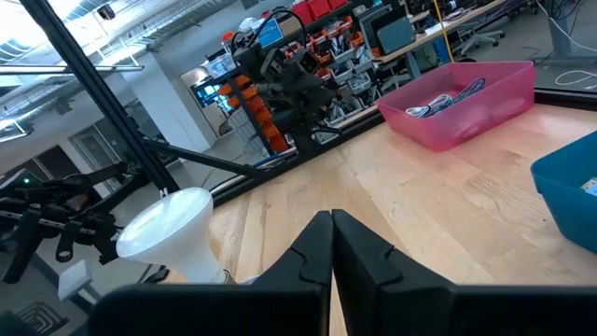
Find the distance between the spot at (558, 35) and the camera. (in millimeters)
2499 millimeters or so.
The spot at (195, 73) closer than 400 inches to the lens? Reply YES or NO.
YES
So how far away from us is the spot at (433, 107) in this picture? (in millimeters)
I'd say 613 millimeters.
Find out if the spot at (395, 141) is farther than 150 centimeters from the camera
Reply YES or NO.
NO
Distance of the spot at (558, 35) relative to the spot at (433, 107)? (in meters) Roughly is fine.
2.84 meters
